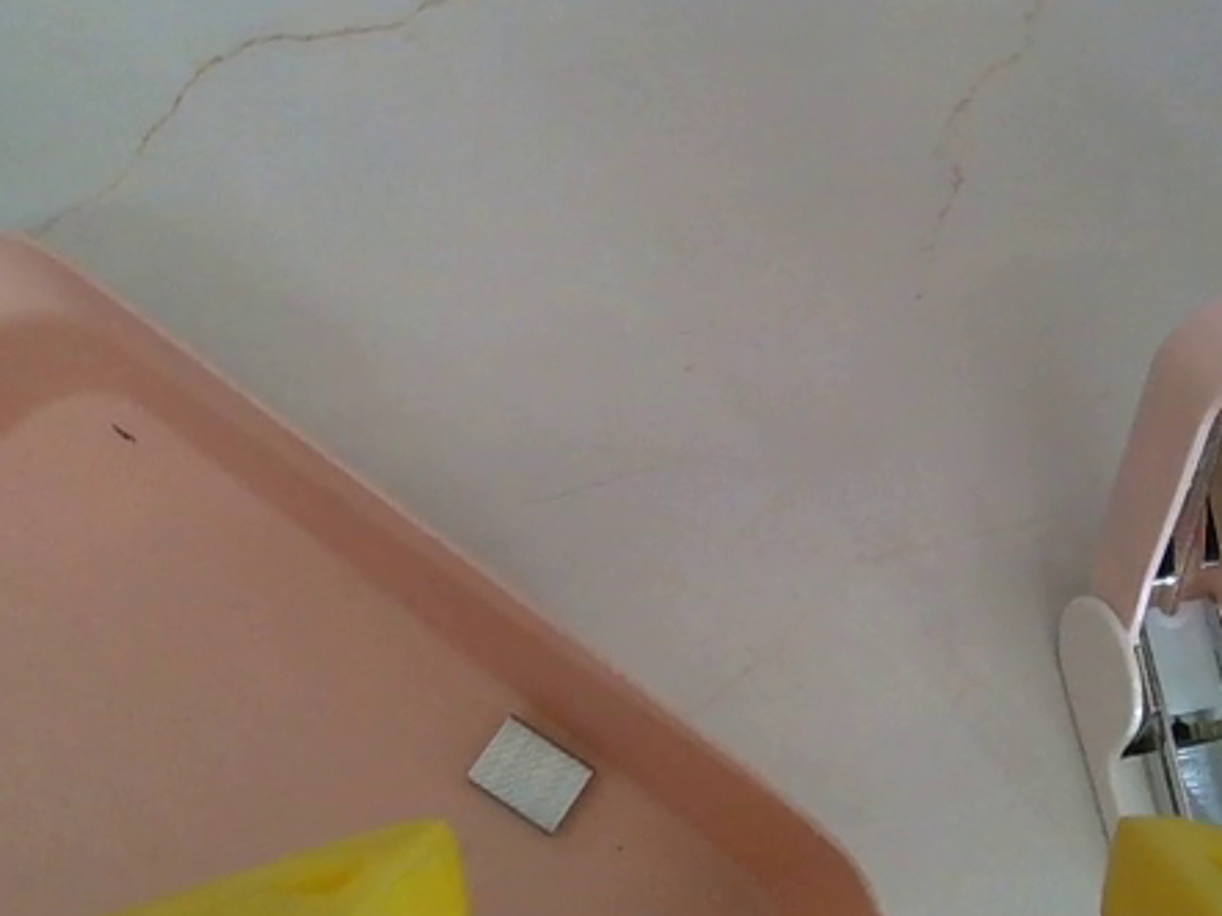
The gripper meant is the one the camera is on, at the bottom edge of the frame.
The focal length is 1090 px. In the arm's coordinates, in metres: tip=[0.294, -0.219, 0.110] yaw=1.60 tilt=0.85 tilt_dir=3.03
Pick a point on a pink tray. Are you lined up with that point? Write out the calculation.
Pink tray: at (713, 804)
Where the gripper would land if lowered straight down: (701, 897)
Gap right in the image ≈ -0.001 m
Gap up in the image ≈ 0.013 m
Image right, in the arm's axes = (cos(yaw), sin(yaw)) = (cos(1.60), sin(1.60)) = (-0.029, 1.000)
Image up, in the arm's axes = (-sin(yaw), cos(yaw)) = (-1.000, -0.029)
Move = gap right × image right + gap up × image up = -0.001 × (-0.029, 1.000) + 0.013 × (-1.000, -0.029) = (-0.013, -0.001) m
Goal = tip + move = (0.294, -0.219) + (-0.013, -0.001) = (0.281, -0.220) m
Distance to move = √((-0.013)² + (-0.001)²) = 0.013 m
Lined up (within 0.02 m)? 0.013 < 0.02, so yes
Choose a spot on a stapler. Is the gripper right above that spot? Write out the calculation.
Stapler: at (1193, 638)
Where the gripper would land if lowered straight down: (701, 897)
Gap right in the image ≈ 0.080 m
Gap up in the image ≈ 0.040 m
Image right, in the arm's axes = (cos(yaw), sin(yaw)) = (cos(1.60), sin(1.60)) = (-0.029, 1.000)
Image up, in the arm's axes = (-sin(yaw), cos(yaw)) = (-1.000, -0.029)
Move = gap right × image right + gap up × image up = 0.080 × (-0.029, 1.000) + 0.040 × (-1.000, -0.029) = (-0.042, 0.079) m
Goal = tip + move = (0.294, -0.219) + (-0.042, 0.079) = (0.252, -0.140) m
Distance to move = √((-0.042)² + 0.079²) = 0.089 m
Lined up (within 0.02 m)? 0.089 ≥ 0.02, so no
